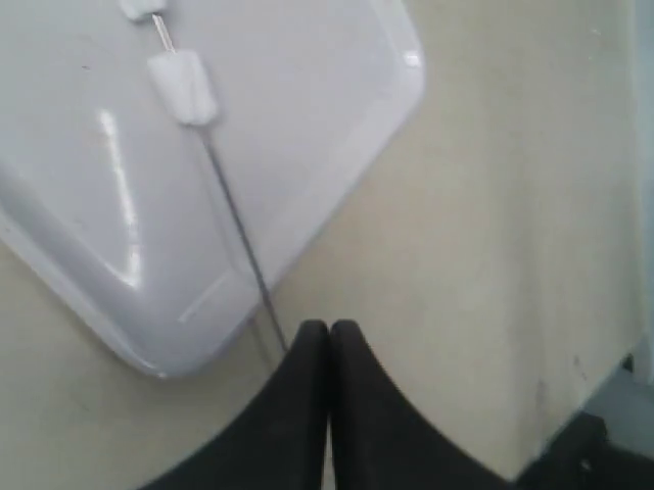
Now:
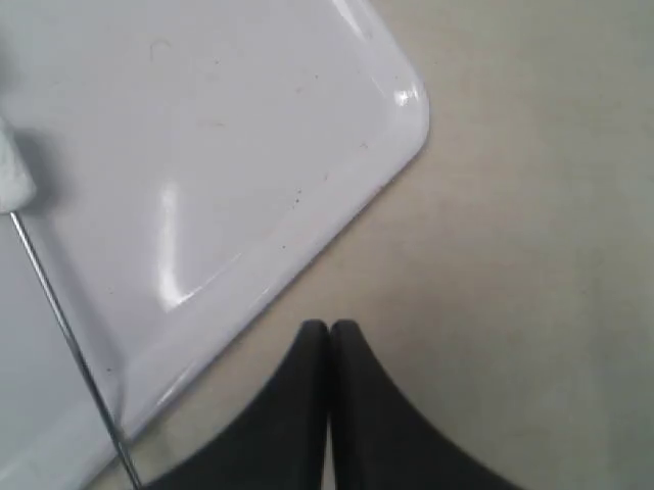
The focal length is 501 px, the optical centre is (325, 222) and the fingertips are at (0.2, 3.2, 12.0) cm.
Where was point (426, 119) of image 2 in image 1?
[424, 82]
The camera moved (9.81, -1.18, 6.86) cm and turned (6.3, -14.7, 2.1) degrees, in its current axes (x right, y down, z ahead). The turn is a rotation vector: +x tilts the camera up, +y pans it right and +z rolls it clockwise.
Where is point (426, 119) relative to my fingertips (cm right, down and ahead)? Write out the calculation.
Same point in image 1: (424, 82)
Lens distortion: small
Corrected for the turn = (424, 82) rotated by (-6.3, 14.7, -2.1) degrees = (559, 124)
Parallax in x = 559 − 426 = 133 px
Pixels from centre = 559 − 325 = 234 px
Depth = (focal length × move right − pixels from centre × move ahead) / parallax = (501 × 9.81 − 234 × 6.86) / 133 = (4914.81 − 1605.24) / 133 = 3309.57 / 133 = 24.9 cm
Right of the camera = (x − centre x) × depth / focal length = (426 − 325) × 24.9 / 501 = 5.0 cm
Down from the camera = (y − centre y) × depth / focal length = (119 − 222) × 24.9 / 501 = -5.1 cm
From the fingertips = (right, down, depth) − fingertips = (5.0, -5.1, 24.9) − (0.2, 3.2, 12.0) = (4.8, -8.3, 12.9) cm
Between the fingers? no
